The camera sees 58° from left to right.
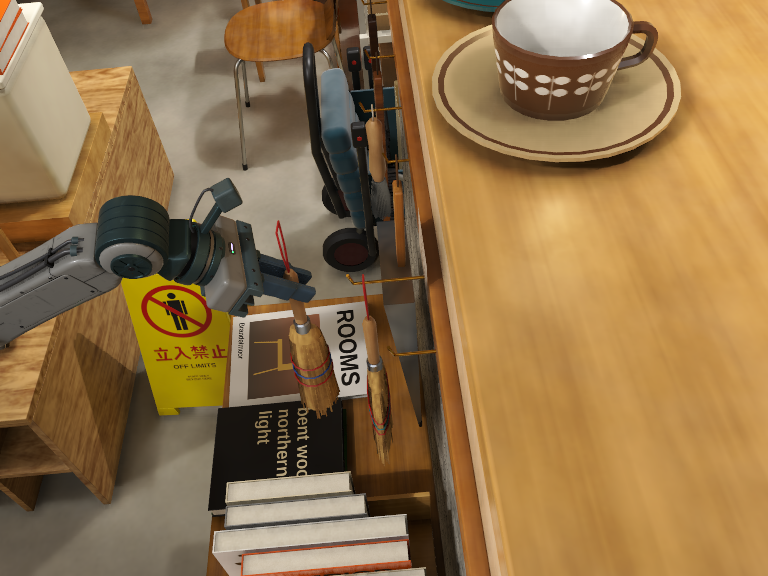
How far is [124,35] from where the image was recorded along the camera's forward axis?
3367mm

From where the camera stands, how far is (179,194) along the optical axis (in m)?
2.593

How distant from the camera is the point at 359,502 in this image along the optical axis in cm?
97.3

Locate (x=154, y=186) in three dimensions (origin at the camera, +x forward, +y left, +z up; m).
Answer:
(2.414, 0.806, 0.356)

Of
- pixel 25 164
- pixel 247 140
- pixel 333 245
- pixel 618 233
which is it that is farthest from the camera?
pixel 247 140

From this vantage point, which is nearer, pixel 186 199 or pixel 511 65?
pixel 511 65

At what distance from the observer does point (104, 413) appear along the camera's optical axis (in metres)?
1.833

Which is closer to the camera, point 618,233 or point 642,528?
point 642,528

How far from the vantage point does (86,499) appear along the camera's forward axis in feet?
6.019

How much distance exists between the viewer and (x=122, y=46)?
10.835 feet

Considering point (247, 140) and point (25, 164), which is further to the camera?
point (247, 140)

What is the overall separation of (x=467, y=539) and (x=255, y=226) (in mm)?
1980

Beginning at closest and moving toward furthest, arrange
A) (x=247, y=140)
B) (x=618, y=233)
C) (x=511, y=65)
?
(x=618, y=233) < (x=511, y=65) < (x=247, y=140)

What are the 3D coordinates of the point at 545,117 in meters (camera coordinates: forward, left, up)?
(0.491, -0.115, 0.122)

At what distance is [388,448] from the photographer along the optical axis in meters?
1.032

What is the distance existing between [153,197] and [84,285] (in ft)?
5.760

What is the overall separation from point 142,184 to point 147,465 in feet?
3.082

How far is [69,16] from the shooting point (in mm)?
3524

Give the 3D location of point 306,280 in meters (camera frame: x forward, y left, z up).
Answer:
(0.851, 0.096, 0.009)

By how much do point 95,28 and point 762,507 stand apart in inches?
148.55

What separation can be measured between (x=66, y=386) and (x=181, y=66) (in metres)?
1.977

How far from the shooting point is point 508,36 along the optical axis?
50.9 centimetres

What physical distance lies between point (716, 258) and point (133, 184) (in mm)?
2082
